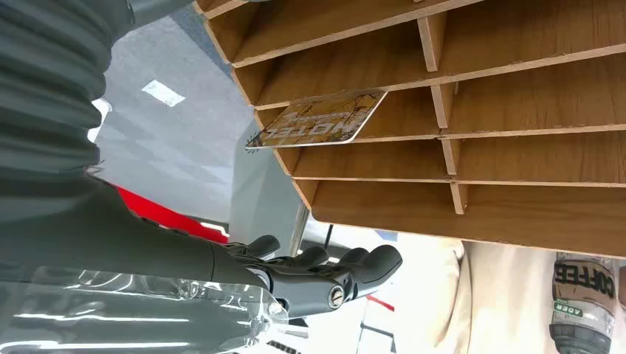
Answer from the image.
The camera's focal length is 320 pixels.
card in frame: yes
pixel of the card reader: not in frame
